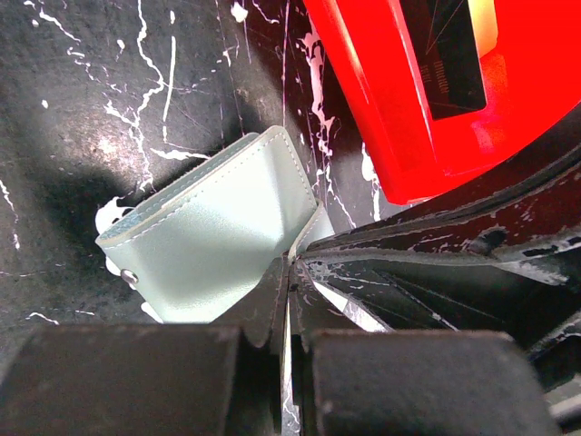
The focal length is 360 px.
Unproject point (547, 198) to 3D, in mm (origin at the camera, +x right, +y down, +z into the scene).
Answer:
(60, -5, 83)

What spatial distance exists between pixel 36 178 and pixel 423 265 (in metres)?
0.122

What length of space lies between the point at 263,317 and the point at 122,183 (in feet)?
0.244

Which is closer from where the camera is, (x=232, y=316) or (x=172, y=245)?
(x=232, y=316)

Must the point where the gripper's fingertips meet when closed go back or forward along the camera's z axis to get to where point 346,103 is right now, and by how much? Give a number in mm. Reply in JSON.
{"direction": "forward", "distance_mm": 26}

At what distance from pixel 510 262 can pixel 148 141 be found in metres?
0.117

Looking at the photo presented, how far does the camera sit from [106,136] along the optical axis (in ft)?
0.382

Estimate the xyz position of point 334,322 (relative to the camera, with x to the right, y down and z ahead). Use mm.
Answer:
(10, 24, 83)

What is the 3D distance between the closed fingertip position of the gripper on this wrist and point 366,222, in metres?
0.073

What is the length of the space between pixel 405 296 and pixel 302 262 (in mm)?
41

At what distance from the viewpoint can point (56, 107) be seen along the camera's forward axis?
0.350ft

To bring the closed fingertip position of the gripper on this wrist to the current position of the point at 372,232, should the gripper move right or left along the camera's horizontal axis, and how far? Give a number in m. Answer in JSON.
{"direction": "right", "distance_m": 0.031}

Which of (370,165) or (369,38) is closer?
(369,38)

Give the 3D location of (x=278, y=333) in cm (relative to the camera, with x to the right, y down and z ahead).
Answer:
(-0.3, 2.4, 7.4)

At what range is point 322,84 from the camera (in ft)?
0.539

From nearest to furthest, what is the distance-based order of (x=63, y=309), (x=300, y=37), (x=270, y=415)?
(x=270, y=415) < (x=63, y=309) < (x=300, y=37)

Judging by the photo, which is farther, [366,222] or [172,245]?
[366,222]

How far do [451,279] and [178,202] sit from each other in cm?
9.2

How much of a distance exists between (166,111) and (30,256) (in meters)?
0.065

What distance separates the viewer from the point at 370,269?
0.397 feet

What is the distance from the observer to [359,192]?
0.195 meters

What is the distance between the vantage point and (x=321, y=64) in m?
0.161

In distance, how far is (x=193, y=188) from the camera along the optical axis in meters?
0.124

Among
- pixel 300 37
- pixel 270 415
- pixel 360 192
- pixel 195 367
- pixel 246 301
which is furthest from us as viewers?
pixel 360 192

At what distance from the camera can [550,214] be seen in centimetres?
7.9

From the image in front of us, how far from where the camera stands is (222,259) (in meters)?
0.137

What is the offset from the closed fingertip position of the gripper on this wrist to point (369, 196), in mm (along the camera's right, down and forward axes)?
(46, -33, 51)
